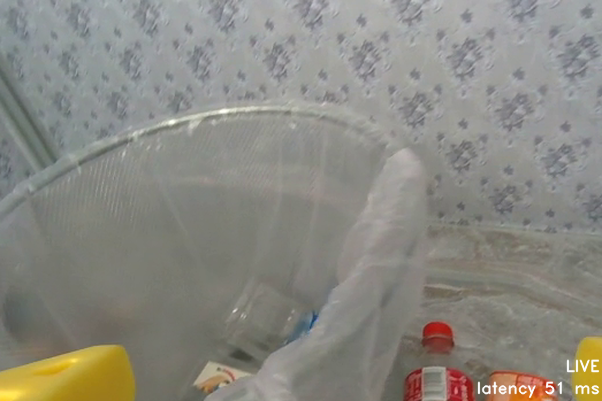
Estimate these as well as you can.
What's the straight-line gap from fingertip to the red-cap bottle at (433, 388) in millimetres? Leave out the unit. 318
